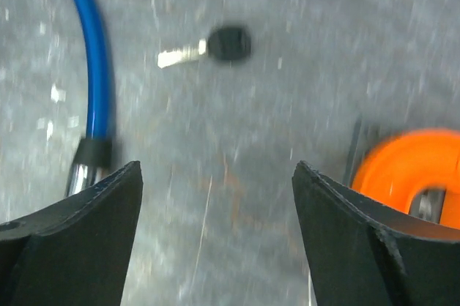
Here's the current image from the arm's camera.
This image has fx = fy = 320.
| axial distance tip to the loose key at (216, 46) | 0.10m |
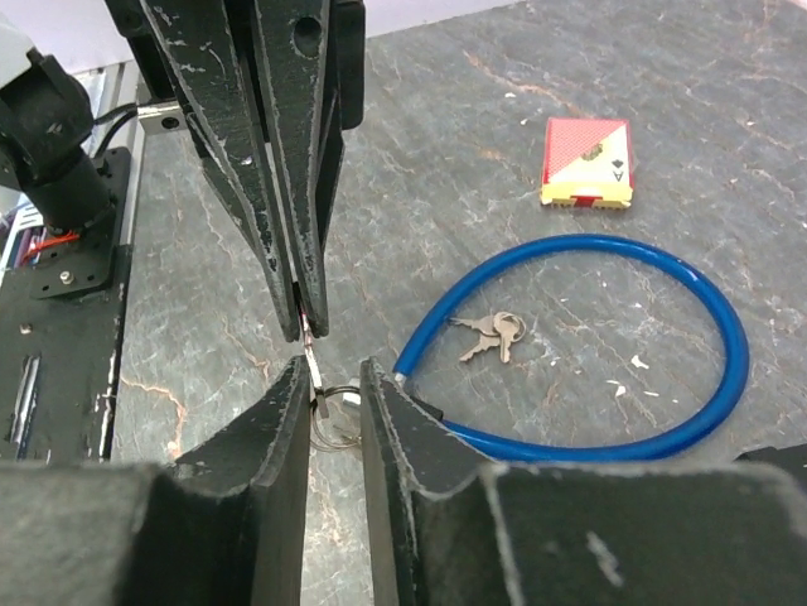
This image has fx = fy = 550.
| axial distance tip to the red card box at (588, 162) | 0.28m |
